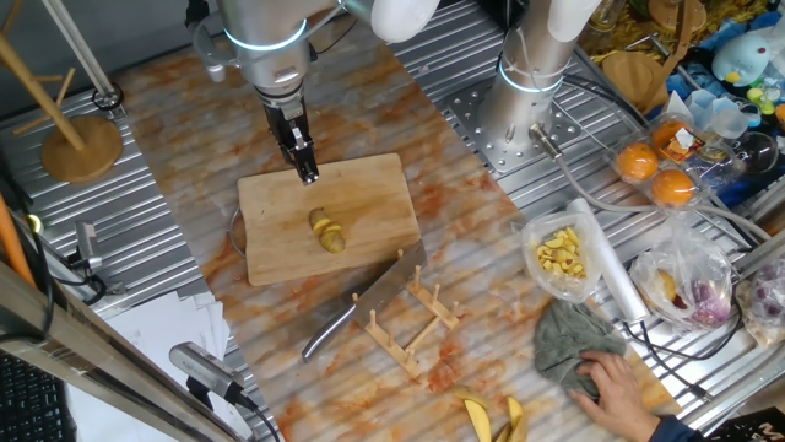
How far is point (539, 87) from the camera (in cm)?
107.6
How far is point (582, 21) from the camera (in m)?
0.95
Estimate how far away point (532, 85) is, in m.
1.07
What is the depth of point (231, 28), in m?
0.67
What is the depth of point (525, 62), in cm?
103.0
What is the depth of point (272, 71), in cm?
71.7
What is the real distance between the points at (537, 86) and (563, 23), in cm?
16.1
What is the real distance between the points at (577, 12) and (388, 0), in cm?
44.0
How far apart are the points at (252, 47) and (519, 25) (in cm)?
52.0
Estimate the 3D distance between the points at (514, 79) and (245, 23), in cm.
59.2
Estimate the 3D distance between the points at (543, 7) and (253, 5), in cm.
50.9
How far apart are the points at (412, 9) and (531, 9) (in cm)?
40.4
